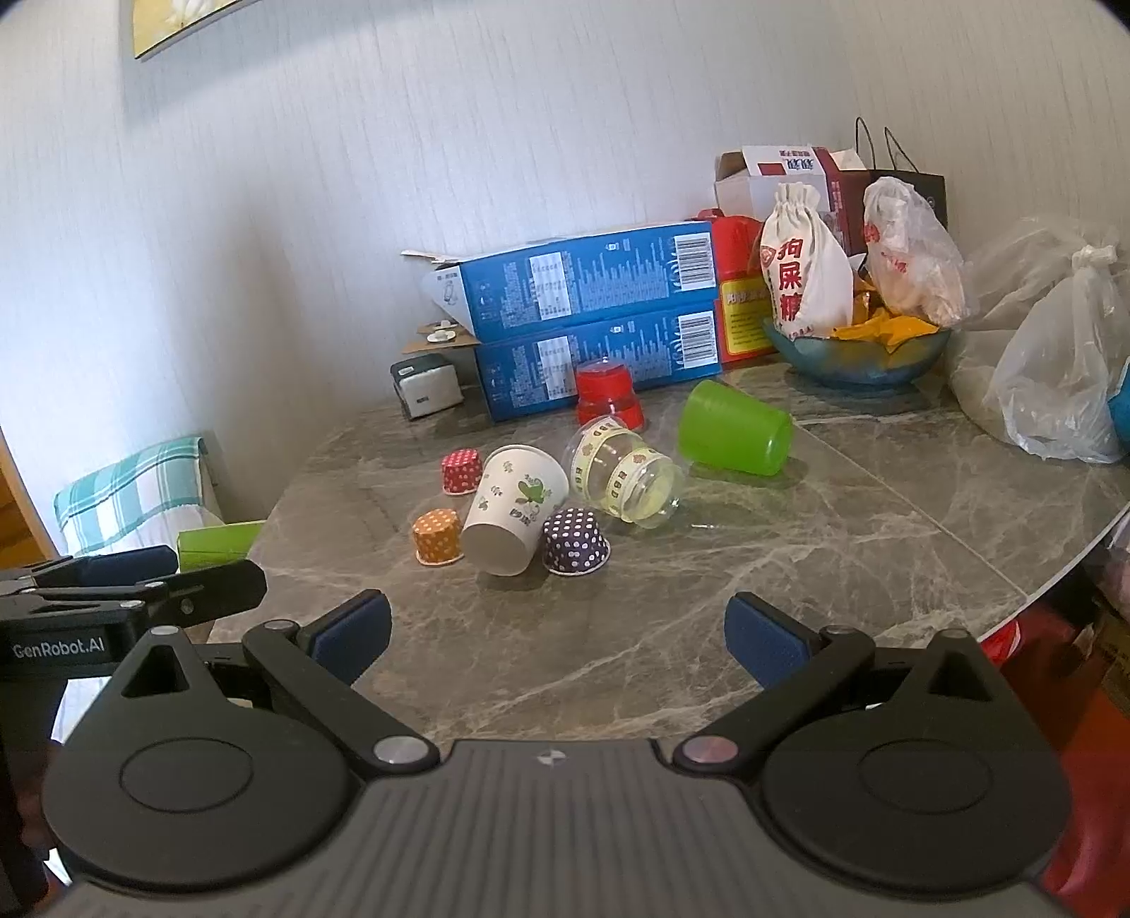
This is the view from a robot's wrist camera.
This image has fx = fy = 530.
- If a person has spotted the green plastic cup at <727, 428>, is looking leftward in the picture the right advice for finding the orange dotted cup at <437, 530>?
= yes
- Would the red cup at <606, 390> have a bigger row number than the orange dotted cup at <437, 530> in an image array where row 0 is the top?
= no
- Which side of the green plastic cup at <727, 428> needs a block so the orange dotted cup at <437, 530> can't slide sideways into it, right or left, from the camera's view?
= left
- Scanning this photo from bottom to top, which of the orange dotted cup at <437, 530> or the red cup at <606, 390> do you reach last?
= the red cup
